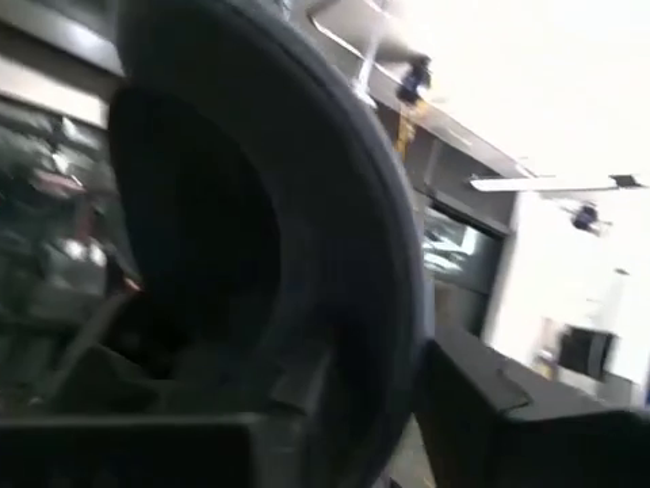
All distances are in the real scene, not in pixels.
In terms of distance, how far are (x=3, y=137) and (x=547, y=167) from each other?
414.2 cm

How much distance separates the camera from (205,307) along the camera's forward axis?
0.504 ft

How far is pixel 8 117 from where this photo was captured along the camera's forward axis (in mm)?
2932

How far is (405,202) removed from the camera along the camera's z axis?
8.5cm

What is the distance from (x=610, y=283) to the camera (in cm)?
465.5

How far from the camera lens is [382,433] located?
0.091m

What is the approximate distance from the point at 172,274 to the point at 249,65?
0.087 m

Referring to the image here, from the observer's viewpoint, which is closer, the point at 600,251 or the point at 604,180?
the point at 604,180

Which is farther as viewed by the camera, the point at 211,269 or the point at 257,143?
the point at 211,269

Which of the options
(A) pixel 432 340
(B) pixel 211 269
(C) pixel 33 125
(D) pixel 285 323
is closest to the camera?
(A) pixel 432 340

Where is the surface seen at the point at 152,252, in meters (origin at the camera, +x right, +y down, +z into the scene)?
(-0.058, 0.003, 0.150)

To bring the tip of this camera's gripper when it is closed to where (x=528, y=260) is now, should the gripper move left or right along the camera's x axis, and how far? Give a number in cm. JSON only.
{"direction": "right", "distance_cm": 232.7}

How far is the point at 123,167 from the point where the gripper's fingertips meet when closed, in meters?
0.087

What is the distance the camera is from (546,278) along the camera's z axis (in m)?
4.892

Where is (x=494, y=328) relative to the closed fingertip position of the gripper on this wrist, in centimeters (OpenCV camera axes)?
(193.8, 95.2, 489.0)

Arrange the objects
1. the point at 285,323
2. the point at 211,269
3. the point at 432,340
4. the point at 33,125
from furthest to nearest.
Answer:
the point at 33,125 > the point at 211,269 > the point at 285,323 > the point at 432,340

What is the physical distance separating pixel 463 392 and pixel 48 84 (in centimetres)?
376.4

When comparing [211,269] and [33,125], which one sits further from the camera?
[33,125]

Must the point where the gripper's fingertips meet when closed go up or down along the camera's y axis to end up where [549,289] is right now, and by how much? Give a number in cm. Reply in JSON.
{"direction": "down", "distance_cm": 49.1}

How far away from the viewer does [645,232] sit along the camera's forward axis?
457.7 centimetres

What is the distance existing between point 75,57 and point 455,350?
3.811 meters

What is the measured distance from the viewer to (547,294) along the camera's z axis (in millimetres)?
4863

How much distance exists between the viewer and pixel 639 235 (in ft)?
15.099

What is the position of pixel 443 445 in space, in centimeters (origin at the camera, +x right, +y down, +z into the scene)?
(2.1, 3.6, 7.8)

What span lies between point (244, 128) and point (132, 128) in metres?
0.043

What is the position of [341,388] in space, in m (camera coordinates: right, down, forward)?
(0.004, 0.032, 0.097)

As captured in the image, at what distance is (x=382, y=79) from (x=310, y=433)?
3675 millimetres
